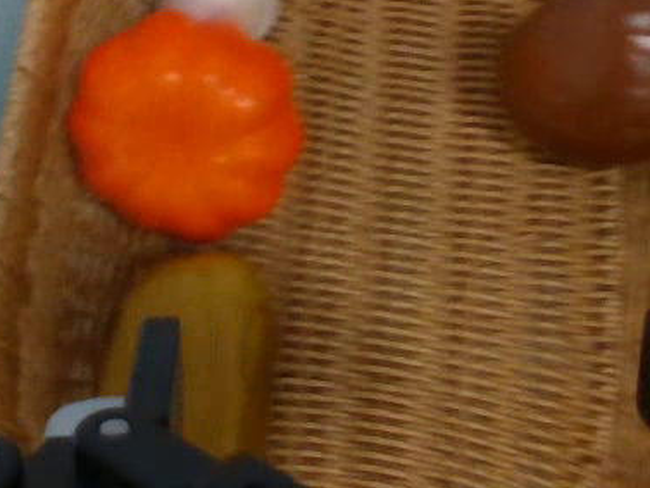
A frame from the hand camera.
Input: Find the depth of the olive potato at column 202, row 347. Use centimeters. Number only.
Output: 33.7
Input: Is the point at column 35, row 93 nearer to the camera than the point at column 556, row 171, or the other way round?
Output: point at column 35, row 93
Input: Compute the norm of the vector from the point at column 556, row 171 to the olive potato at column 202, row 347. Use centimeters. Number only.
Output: 15.9
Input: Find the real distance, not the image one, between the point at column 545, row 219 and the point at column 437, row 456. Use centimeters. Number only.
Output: 9.8
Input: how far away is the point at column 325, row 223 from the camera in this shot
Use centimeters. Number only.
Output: 40.4
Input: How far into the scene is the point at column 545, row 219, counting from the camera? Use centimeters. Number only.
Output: 40.2
